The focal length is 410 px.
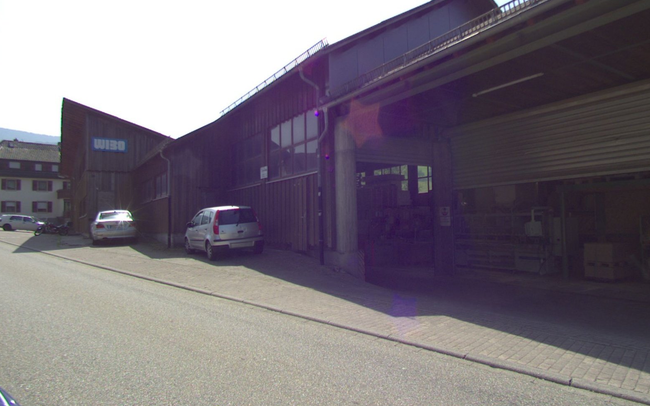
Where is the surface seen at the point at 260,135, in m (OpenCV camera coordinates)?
(-2.37, -2.41, 15.25)

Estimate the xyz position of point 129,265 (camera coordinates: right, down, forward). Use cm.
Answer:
(-559, 175, 1199)

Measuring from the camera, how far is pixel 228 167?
17.8 meters

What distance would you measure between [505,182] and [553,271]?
11.8 feet

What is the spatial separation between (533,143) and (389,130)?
3954 millimetres

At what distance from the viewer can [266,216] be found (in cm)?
1447

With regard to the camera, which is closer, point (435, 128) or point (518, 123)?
point (518, 123)

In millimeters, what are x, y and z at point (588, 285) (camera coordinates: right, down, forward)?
(7206, 2202, 11174)

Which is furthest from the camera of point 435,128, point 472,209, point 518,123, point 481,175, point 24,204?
point 24,204

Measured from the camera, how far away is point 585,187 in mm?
11627

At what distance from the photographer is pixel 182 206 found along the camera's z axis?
661 inches

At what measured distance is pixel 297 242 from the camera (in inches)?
488

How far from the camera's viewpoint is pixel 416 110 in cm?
1148

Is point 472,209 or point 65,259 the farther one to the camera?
point 472,209

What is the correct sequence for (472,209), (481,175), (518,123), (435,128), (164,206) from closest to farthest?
(518,123) < (481,175) < (435,128) < (164,206) < (472,209)

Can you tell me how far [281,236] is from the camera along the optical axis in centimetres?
1342

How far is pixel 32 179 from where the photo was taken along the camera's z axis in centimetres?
5917

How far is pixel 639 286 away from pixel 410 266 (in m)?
7.95

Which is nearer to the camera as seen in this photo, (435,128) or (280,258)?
(280,258)

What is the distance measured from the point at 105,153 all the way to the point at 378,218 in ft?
50.2

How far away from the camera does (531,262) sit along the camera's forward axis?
1354cm

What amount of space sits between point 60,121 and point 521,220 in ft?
83.0

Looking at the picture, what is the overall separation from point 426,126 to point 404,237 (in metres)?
6.33
